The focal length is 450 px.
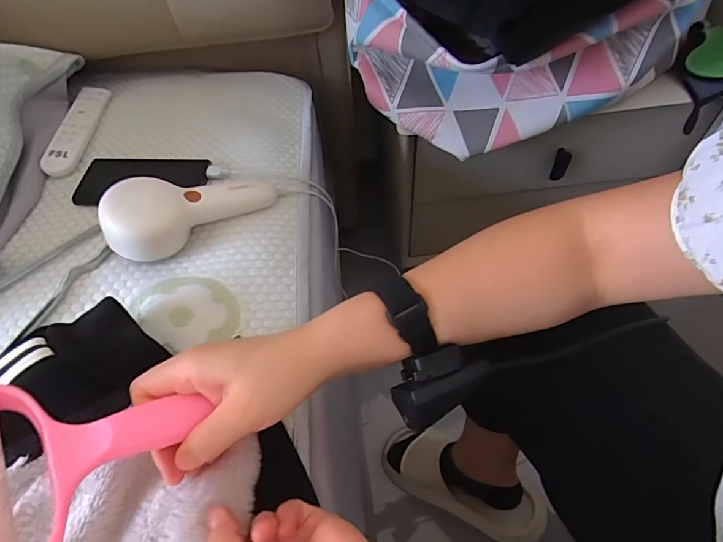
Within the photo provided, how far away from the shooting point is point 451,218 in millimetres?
785

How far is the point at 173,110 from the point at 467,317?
19.17 inches

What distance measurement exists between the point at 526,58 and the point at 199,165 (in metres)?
0.376

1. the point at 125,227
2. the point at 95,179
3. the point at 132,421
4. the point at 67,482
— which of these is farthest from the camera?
the point at 95,179

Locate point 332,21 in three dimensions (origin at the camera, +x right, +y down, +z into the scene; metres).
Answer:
(-0.039, -0.337, 0.611)

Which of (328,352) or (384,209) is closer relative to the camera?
(328,352)

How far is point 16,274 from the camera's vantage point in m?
0.463

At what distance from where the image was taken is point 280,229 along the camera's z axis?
0.485m

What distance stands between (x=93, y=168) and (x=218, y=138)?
14.8cm

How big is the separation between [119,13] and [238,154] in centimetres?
24.9

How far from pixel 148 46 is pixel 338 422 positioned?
549 mm

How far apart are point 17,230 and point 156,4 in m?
0.317

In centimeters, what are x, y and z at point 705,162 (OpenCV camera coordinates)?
(18.8, -5.9, 24.8)

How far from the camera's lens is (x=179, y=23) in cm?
58.0

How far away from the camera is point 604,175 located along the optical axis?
2.392ft

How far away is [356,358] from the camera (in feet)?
0.990

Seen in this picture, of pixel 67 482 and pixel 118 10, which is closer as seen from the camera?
pixel 67 482

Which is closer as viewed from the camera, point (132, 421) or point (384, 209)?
point (132, 421)

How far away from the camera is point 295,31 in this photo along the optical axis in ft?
2.021

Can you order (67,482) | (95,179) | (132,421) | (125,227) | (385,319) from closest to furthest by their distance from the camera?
(67,482)
(132,421)
(385,319)
(125,227)
(95,179)

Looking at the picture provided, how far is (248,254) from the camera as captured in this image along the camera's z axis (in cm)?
45.8

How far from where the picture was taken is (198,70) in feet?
2.207

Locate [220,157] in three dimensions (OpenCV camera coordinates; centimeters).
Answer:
(-16.9, -13.5, 54.3)
